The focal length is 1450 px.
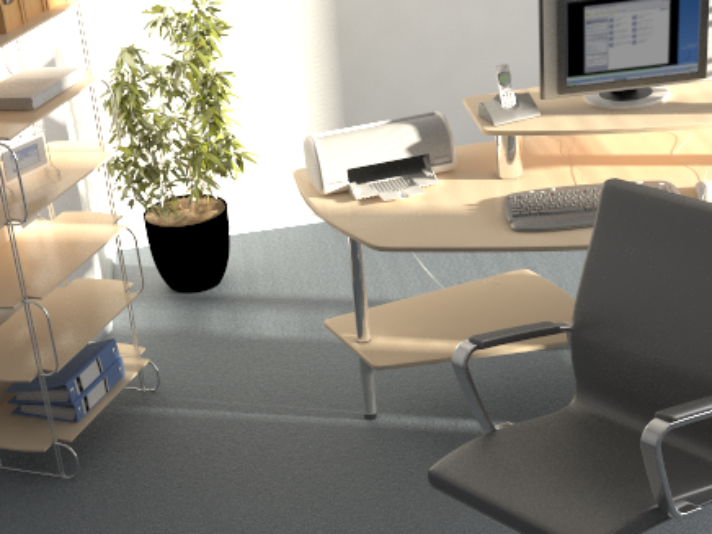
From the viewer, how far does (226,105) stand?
6.00 metres

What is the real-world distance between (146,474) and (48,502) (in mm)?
321

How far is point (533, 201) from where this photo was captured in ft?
13.9

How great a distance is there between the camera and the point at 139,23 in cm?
581

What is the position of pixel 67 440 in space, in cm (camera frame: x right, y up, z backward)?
(-90, -54, -444)

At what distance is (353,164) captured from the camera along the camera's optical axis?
14.7 feet

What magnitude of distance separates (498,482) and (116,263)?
3060 millimetres

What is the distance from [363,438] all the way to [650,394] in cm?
130

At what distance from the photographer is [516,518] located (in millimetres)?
3209

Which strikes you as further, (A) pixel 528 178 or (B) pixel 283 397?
(B) pixel 283 397

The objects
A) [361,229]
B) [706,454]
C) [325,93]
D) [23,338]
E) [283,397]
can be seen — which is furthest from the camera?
[325,93]

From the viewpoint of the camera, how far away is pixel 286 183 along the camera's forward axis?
6167 millimetres

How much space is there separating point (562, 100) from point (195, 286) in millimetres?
1733

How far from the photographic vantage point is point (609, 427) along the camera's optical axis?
11.8 feet

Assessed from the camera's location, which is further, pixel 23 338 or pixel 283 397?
pixel 283 397

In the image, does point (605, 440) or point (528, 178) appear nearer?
point (605, 440)

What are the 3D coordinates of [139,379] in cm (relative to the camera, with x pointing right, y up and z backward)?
(-76, -39, -506)

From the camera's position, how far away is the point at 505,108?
4.47m

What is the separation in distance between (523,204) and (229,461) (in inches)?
47.1

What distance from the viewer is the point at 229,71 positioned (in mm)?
5942

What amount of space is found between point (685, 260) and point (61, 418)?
2106 millimetres

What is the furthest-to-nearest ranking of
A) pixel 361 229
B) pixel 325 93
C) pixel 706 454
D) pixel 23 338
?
pixel 325 93, pixel 23 338, pixel 361 229, pixel 706 454

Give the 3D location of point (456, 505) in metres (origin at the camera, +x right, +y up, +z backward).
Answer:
(0.29, -0.69, -4.20)
